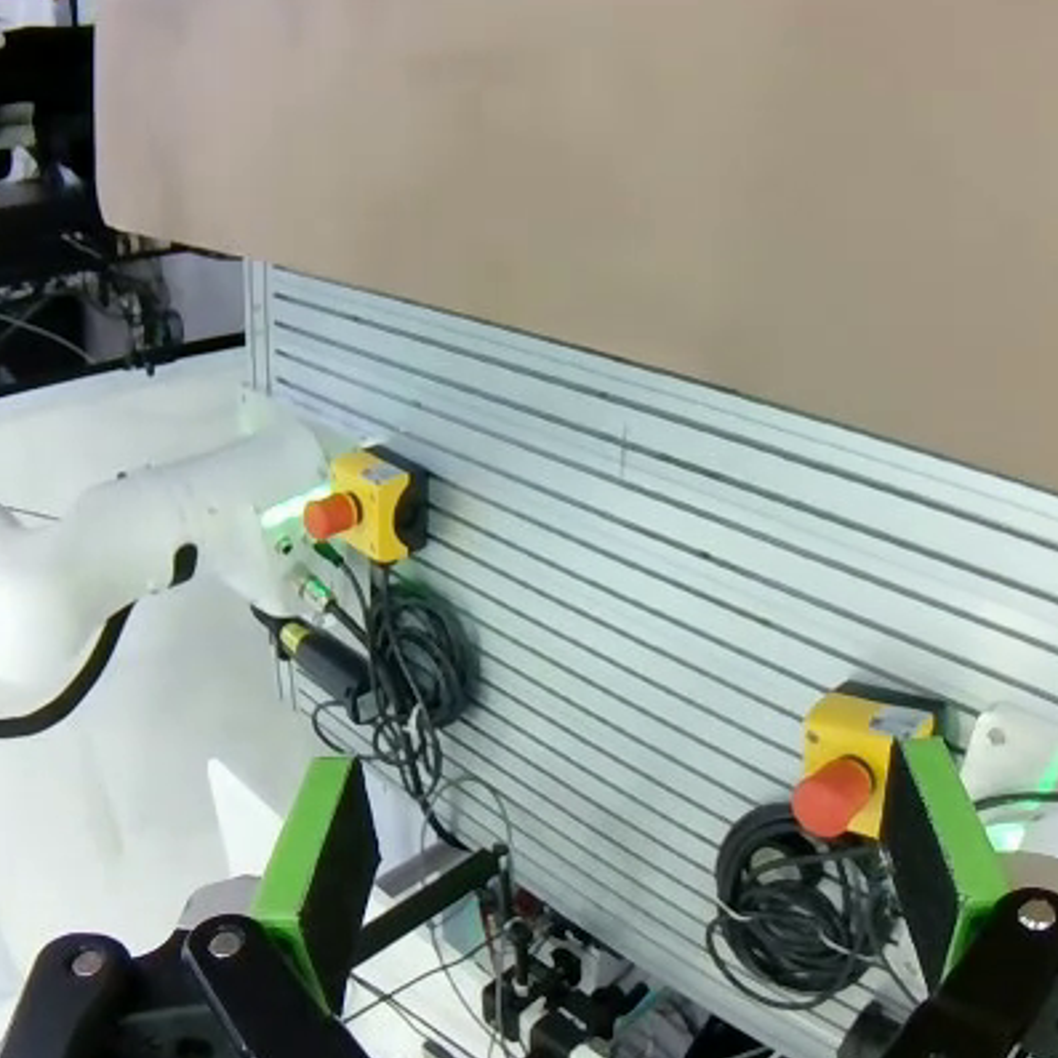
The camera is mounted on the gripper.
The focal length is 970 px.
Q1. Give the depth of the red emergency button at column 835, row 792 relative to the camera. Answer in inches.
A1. 20.8 inches.

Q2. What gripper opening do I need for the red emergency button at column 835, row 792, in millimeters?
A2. About 50 millimeters, judging by the image.

